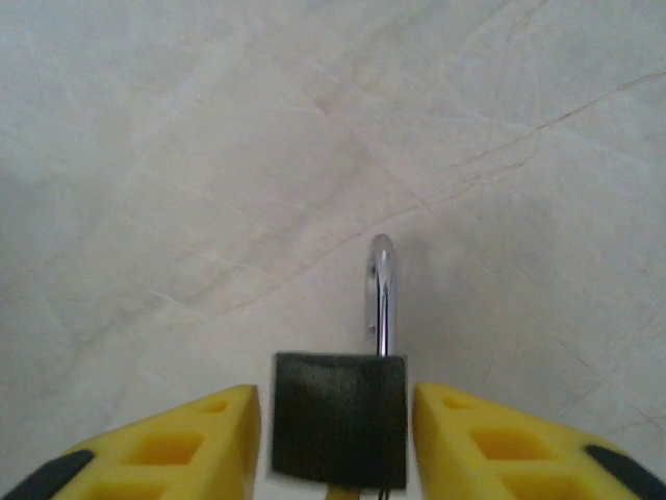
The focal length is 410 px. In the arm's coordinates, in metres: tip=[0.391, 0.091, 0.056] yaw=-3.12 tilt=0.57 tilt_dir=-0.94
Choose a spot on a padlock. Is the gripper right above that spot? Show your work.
Padlock: at (338, 422)
Spot straight below the gripper: (334, 405)
Error right in the image ≈ 0.003 m
Error up in the image ≈ 0.000 m
Image right, in the arm's axes = (cos(yaw), sin(yaw)) = (cos(-3.12), sin(-3.12)) = (-1.000, -0.022)
Image up, in the arm's axes = (-sin(yaw), cos(yaw)) = (0.022, -1.000)
Move = error right × image right + error up × image up = 0.003 × (-1.000, -0.022) + 0.000 × (0.022, -1.000) = (-0.003, 0.000) m
Target = tip + move = (0.391, 0.091) + (-0.003, 0.000) = (0.388, 0.091) m
Distance to move = √((-0.003)² + 0.000²) = 0.003 m
Lined up (within 0.02 m)? 0.003 < 0.02, so yes
